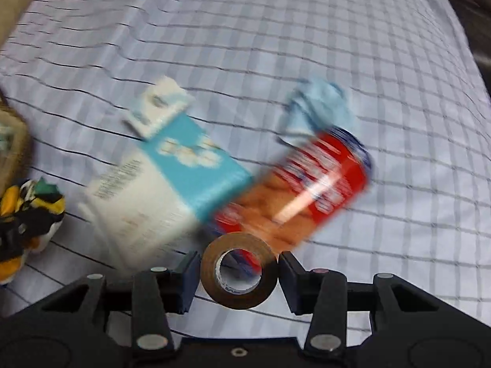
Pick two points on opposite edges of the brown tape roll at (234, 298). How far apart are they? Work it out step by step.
Actual span ≈ 3.9 cm
Edge pixels: (239, 232), (239, 309)
Span in the image = 309 - 232 = 77 px
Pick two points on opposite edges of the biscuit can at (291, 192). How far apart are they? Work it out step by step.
Actual span ≈ 6.4 cm
Edge pixels: (273, 169), (319, 226)
Span in the image = √((319 - 273)² + (226 - 169)²) = 73 px
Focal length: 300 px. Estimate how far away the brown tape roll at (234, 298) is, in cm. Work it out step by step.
Depth = focal length × actual span / span in the image = 300 × 3.9 / 77 = 15.2 cm
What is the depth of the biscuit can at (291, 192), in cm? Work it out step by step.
Depth = focal length × actual span / span in the image = 300 × 6.4 / 73 = 26.3 cm
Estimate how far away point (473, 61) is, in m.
0.423
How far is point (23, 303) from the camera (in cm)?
25.9
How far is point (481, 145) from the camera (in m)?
0.310
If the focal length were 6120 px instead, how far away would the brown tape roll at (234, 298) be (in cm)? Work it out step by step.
Depth = focal length × actual span / span in the image = 6120 × 3.9 / 77 = 310.0 cm
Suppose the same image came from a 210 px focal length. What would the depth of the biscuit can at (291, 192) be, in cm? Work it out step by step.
Depth = focal length × actual span / span in the image = 210 × 6.4 / 73 = 18.4 cm
